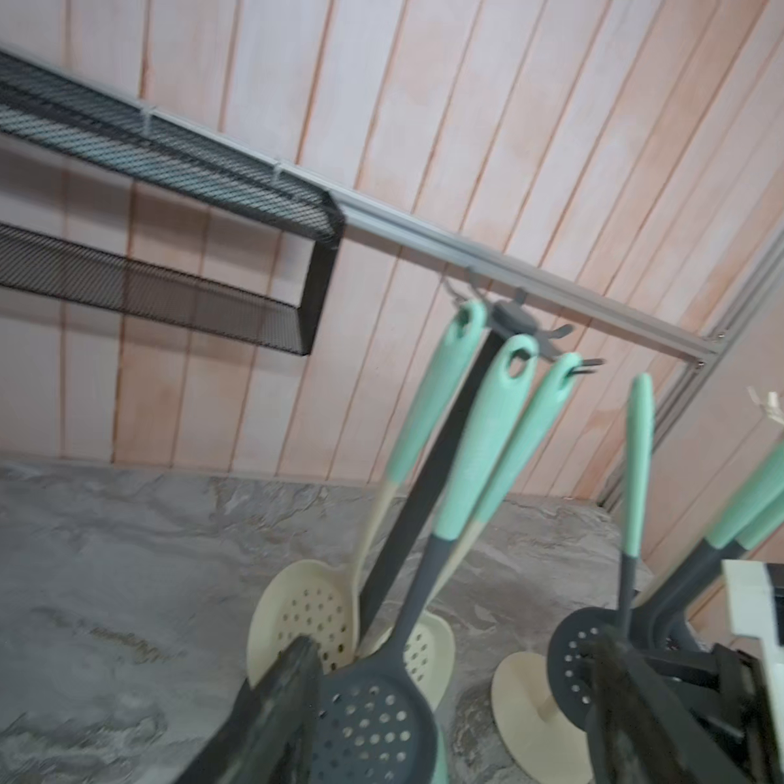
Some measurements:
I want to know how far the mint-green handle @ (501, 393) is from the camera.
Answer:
20.2 cm
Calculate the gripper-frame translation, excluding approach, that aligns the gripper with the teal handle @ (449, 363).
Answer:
0.4 cm left, then 0.6 cm up
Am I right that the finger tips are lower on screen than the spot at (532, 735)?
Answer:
no
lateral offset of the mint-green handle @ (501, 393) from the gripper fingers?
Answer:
2.0 cm right
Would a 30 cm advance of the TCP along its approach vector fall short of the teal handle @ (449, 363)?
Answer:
no
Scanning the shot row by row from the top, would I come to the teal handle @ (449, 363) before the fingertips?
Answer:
yes
